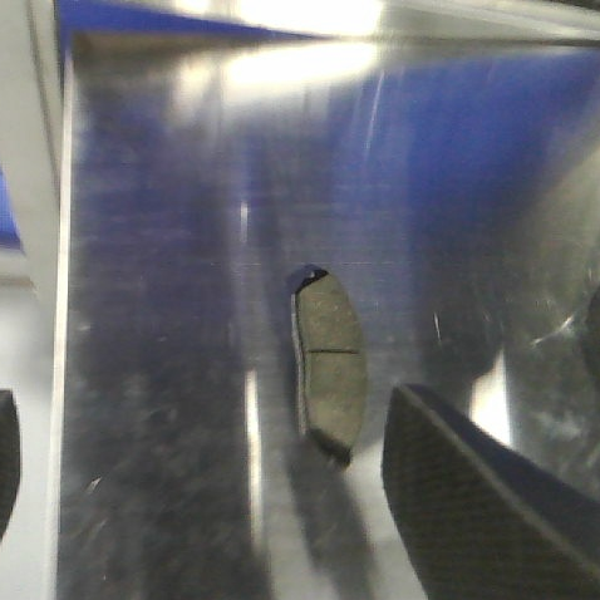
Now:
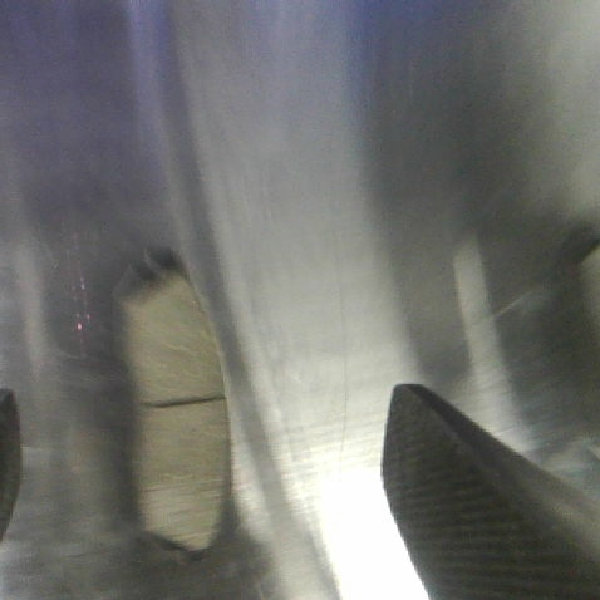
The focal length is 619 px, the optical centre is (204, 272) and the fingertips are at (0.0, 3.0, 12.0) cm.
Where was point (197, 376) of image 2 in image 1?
[343, 336]
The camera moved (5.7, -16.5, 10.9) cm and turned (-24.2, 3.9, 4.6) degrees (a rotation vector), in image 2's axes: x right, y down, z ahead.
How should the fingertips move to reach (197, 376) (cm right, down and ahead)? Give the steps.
Match in image 1: (343, 336)
Lens distortion: small
Corrected for the turn = (343, 336) rotated by (24.2, -3.9, -4.6) degrees = (299, 58)
Parallax in y = 58 - 376 = -318 px
Pixels from centre = 58 - 272 = -214 px
Depth = (focal length * move down - pixels from centre * move ahead) / parallax = (619 * (-16.5) - (-214) * 10.9) / (-318) = (-10213.5 - (-2332.6)) / (-318) = -7880.9 / (-318) = 24.8 cm
Right of the camera = (x - centre x) * depth / focal length = (197 - 204) * 24.8 / 619 = -0.3 cm
Down from the camera = (y - centre y) * depth / focal length = (376 - 272) * 24.8 / 619 = 4.2 cm
From the fingertips = (right, down, depth) - fingertips = (-0.3, 4.2, 24.8) - (0.0, 3.0, 12.0) = (-0.3, 1.2, 12.8) cm
Between the fingers? no
